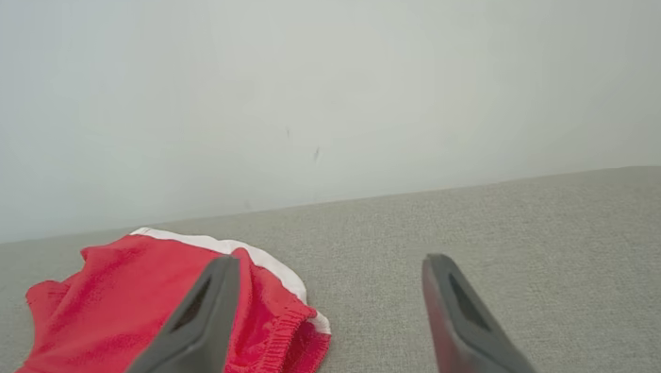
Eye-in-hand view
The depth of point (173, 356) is 7.8 cm.
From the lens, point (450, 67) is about 56.5 cm away.
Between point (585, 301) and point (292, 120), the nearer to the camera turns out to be point (585, 301).
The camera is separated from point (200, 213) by 68.8 cm.
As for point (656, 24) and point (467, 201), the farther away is point (656, 24).
